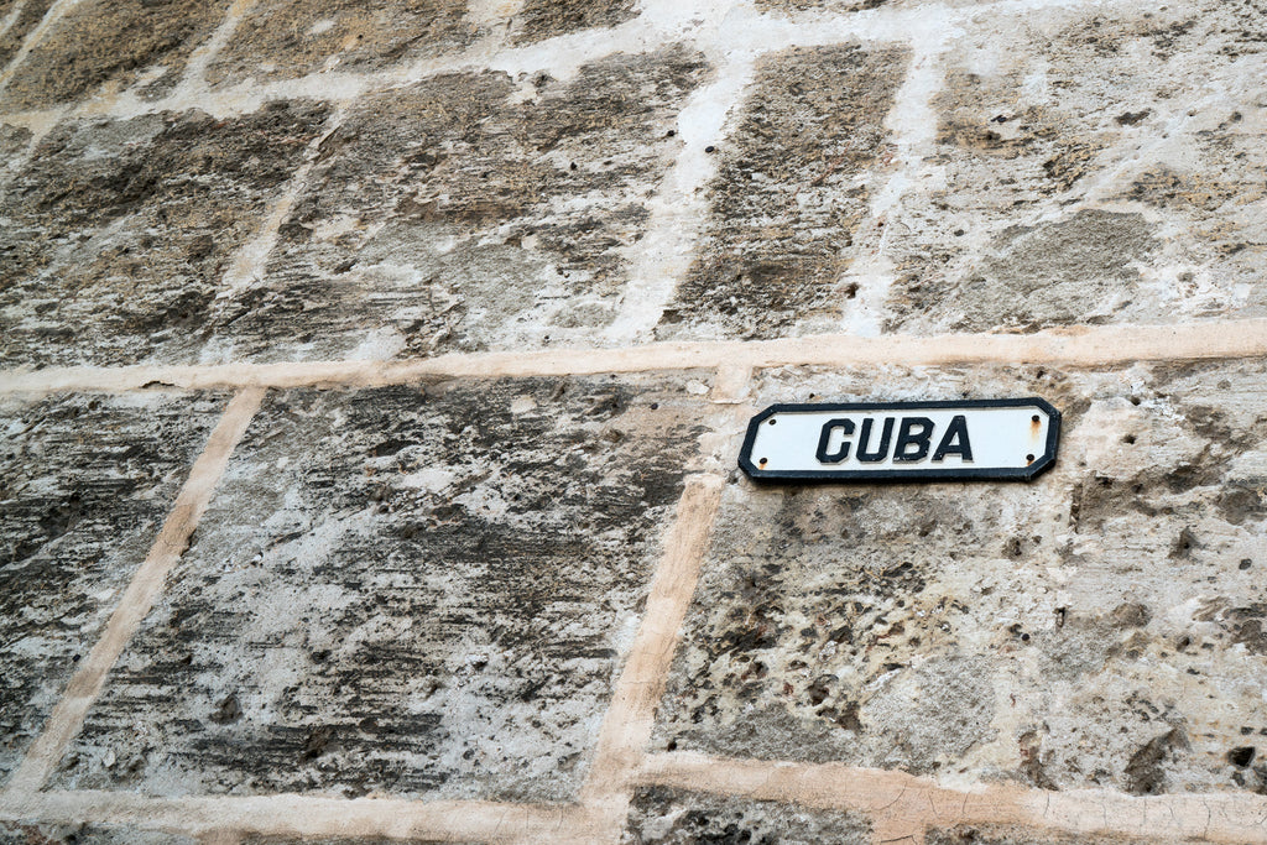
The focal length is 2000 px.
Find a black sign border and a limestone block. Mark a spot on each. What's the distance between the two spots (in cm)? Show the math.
Black sign border: pixel (903, 475), depth ≈ 271.9 cm
Limestone block: pixel (406, 594), depth ≈ 286.9 cm
Gap across the image ≈ 71.7 cm
Depth gap = 286.9 − 271.9 = 15.0 cm
Total distance = √(gap across the image² + depth gap²) = √(71.7² + 15.0²) = 73.3 cm
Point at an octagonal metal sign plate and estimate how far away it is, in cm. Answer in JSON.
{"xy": [903, 439], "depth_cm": 275.2}
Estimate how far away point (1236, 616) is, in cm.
245.3
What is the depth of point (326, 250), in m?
3.448
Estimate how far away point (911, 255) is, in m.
2.998
